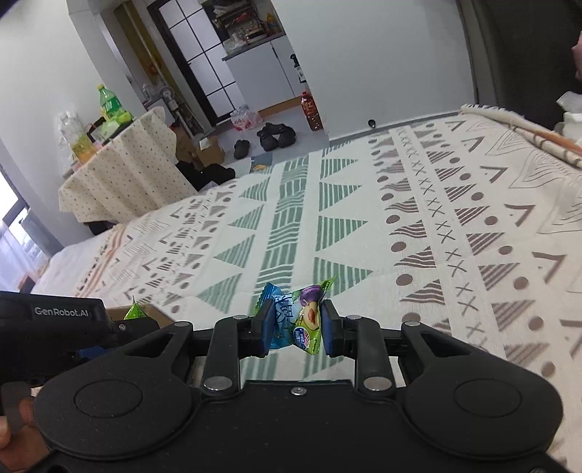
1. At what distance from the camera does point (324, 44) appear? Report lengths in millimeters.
1095
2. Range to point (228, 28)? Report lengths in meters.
2.16
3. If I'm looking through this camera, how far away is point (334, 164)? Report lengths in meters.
0.47
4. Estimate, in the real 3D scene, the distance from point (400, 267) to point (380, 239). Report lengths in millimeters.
49
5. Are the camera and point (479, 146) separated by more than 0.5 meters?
No
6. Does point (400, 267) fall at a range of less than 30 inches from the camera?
Yes
